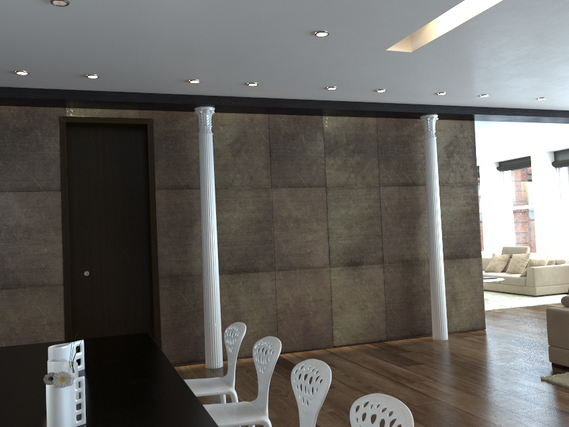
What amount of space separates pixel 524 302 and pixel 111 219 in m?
7.41

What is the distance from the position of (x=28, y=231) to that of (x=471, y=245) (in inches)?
218

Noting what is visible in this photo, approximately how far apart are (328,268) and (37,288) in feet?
10.9

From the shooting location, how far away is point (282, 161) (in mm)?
7206

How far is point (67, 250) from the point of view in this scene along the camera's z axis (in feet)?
20.9

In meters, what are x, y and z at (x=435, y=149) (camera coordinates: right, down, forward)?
(1.95, -0.82, 7.57)

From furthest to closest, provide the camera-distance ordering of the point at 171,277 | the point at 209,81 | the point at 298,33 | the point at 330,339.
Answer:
the point at 330,339, the point at 171,277, the point at 209,81, the point at 298,33

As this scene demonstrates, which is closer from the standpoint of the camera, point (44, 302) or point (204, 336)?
point (44, 302)

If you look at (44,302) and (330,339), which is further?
(330,339)

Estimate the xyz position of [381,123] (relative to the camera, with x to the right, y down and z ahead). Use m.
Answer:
(1.28, -1.18, 7.67)

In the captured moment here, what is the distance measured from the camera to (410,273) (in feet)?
25.3

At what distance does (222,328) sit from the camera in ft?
22.5

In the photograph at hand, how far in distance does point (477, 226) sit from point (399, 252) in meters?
1.28

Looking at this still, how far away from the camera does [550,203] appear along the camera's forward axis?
1279cm

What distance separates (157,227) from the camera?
21.9 feet

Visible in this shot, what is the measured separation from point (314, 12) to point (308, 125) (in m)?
3.19

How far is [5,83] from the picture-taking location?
5.73 metres

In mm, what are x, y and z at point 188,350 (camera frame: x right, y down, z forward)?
(-1089, 1551, 6739)

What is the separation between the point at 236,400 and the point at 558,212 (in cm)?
889

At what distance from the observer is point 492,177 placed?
14549mm

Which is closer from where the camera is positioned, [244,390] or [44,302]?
[244,390]

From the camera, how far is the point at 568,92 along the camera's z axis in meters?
6.99

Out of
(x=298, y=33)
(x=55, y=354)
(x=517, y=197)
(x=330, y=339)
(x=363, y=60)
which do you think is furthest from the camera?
(x=517, y=197)
